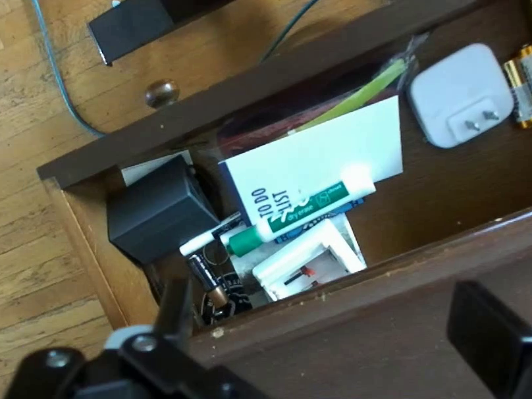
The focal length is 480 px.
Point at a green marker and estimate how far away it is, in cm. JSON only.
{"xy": [303, 216], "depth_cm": 36.0}
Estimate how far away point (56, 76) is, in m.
0.925
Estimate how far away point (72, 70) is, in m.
0.921
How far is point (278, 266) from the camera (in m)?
0.360
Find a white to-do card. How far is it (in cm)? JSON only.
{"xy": [330, 145], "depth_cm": 33.5}
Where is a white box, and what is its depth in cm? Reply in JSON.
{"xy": [290, 253], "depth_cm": 35.9}
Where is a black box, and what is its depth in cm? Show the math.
Location: (159, 214)
Endpoints: (112, 244), (200, 188)
Span in pixels = √((200 - 112)² + (244 - 188)²) = 104 px
True span ≈ 8.1 cm
Depth = focal length × true span / span in pixels = 480 × 8.1 / 104 = 37.4 cm
